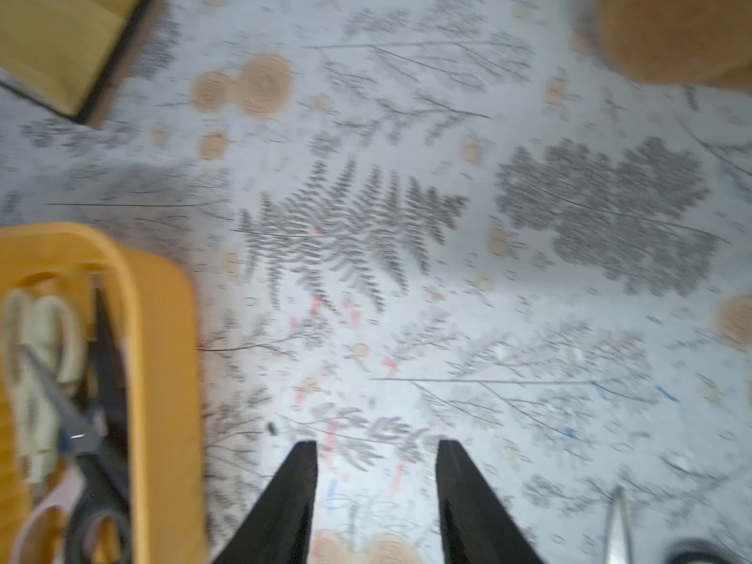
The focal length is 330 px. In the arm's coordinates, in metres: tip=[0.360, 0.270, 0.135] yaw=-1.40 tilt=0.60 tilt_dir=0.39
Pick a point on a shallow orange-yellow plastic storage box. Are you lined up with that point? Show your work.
Shallow orange-yellow plastic storage box: at (3, 255)
Where the gripper would land if it went straight down: (404, 380)
Error right in the picture ≈ -0.245 m
Error up in the picture ≈ 0.072 m
Picture right, in the arm's axes = (cos(yaw), sin(yaw)) = (cos(-1.40), sin(-1.40)) = (0.170, -0.985)
Picture up, in the arm's axes = (-sin(yaw), cos(yaw)) = (0.985, 0.170)
Move = error right · picture right + error up · picture up = -0.245 · (0.170, -0.985) + 0.072 · (0.985, 0.170) = (0.029, 0.254) m
Target = tip + move = (0.360, 0.270) + (0.029, 0.254) = (0.389, 0.524) m
Distance to move = √(0.029² + 0.254²) = 0.256 m
Lined up (within 0.02 m)? 0.256 ≥ 0.02, so no
